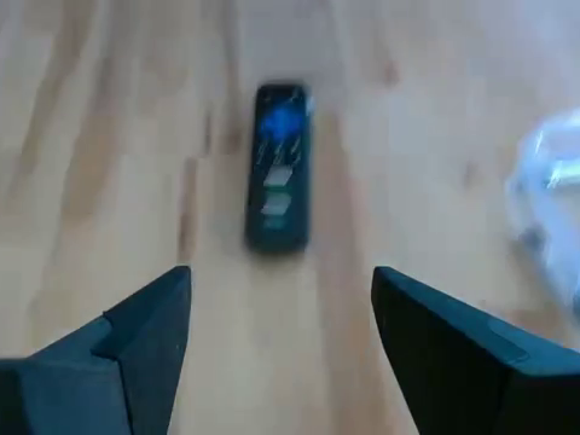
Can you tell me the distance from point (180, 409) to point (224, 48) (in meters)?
0.287

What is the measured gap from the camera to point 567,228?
0.852 feet

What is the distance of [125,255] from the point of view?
0.250 meters

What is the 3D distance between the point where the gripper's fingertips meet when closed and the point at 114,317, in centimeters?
5.1

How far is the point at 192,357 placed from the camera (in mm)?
221

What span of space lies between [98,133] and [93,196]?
5.9 centimetres

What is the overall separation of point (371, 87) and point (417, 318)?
0.874 feet

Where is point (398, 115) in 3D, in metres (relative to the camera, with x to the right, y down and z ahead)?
(0.081, -0.077, 0.304)

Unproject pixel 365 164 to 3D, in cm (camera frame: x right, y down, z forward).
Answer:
(5.3, -3.7, 28.3)

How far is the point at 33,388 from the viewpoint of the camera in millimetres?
38

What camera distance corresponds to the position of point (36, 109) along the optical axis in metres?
0.311

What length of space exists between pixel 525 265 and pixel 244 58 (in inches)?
10.24

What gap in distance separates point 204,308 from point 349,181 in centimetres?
13.0

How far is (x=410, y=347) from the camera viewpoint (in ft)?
0.292

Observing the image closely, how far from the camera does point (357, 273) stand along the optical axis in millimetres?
246

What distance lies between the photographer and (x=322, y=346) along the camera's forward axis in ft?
0.739

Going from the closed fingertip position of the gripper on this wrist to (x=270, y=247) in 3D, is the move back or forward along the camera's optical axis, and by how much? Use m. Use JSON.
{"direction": "forward", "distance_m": 0.126}

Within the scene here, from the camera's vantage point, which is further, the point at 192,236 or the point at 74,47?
the point at 74,47

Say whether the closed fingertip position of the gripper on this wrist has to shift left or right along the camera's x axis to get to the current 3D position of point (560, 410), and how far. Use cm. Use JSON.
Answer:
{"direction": "right", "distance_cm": 3.4}

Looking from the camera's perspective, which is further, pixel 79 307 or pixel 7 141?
pixel 7 141

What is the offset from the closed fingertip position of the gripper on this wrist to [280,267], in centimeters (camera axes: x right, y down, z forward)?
(-0.6, 1.3, 13.7)

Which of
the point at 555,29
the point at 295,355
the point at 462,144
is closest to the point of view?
the point at 295,355

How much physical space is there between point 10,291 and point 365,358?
226mm

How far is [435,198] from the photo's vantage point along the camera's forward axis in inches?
10.65

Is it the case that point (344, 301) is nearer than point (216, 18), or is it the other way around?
point (344, 301)

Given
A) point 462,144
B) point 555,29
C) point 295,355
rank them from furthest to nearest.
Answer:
point 555,29 → point 462,144 → point 295,355

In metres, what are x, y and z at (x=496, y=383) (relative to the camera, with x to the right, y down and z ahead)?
(0.032, 0.026, 0.064)
